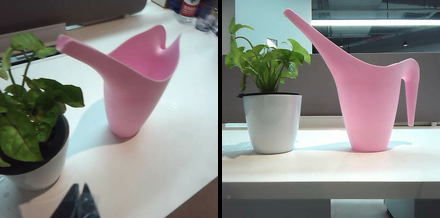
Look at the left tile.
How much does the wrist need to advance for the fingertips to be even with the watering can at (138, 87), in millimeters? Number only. 230
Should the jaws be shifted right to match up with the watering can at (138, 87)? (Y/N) Y
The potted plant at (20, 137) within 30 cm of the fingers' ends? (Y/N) Y
